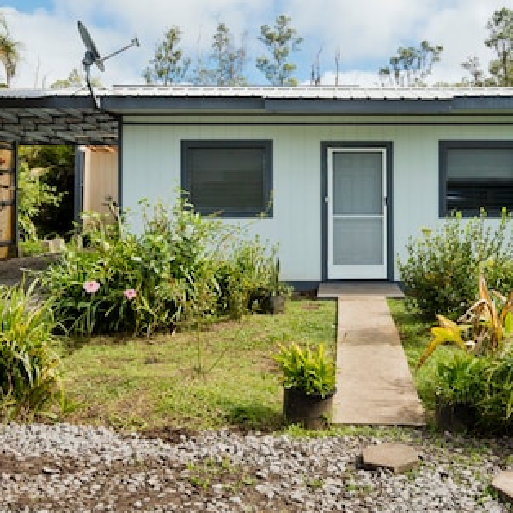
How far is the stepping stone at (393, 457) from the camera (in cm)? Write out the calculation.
Opposite edges: (360, 451), (420, 461)
Physical size ~ 27.8 cm
Apparent size = sqrt((420 - 360)**2 + (461 - 451)**2) = 61 px
Focal length ~ 630 px
Depth = focal length * physical size / apparent size = 630 * 27.8 / 61 = 287.1 cm
